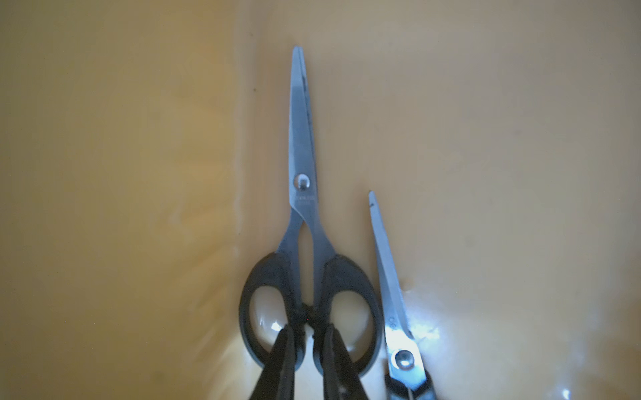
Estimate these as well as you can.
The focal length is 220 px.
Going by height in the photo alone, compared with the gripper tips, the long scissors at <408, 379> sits lower.
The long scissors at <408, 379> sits 4.8 centimeters from the gripper's fingertips.
